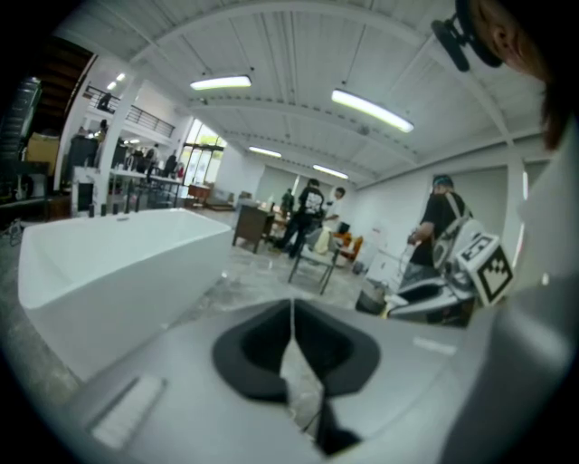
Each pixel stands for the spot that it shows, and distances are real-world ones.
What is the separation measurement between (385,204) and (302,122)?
9.854 feet

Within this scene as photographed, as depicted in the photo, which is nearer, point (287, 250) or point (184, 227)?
point (184, 227)

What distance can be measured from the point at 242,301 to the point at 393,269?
83.44 inches

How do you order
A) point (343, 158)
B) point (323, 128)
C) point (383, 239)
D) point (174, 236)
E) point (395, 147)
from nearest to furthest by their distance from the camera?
point (174, 236) < point (395, 147) < point (323, 128) < point (383, 239) < point (343, 158)

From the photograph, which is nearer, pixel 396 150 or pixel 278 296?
pixel 278 296

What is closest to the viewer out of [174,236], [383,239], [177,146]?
[174,236]

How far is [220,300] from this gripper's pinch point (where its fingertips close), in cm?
123.7

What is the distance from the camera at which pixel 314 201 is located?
2.265 meters

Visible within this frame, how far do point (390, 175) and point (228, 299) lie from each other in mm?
4413

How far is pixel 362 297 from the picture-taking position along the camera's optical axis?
1.467 meters

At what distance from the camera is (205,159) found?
5.456 m

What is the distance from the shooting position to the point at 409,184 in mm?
2490

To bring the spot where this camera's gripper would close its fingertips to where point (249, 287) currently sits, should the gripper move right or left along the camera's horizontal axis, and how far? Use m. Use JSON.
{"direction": "left", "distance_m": 0.445}

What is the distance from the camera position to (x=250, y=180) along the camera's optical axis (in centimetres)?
515.4

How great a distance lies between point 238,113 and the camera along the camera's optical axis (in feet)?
8.871

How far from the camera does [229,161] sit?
16.764 feet

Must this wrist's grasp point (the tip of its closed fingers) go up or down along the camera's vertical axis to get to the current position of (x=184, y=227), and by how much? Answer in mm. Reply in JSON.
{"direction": "up", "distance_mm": 101}

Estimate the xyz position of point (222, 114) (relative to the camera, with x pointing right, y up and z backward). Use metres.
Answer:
(-1.893, 3.268, -2.851)

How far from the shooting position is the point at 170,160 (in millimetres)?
2752

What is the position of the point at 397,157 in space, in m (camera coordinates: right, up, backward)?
(2.507, 1.757, -2.465)

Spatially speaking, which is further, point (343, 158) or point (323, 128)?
point (343, 158)

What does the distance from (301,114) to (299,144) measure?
6.020 feet

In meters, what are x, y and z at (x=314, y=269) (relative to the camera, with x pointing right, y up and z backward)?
(0.432, -0.673, -2.387)

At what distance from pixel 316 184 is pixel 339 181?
315.2cm

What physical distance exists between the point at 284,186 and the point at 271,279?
13.883 ft

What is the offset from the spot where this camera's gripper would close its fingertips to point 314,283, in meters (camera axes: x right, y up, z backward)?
(0.342, -0.690, -1.795)

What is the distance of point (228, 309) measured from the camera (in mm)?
981
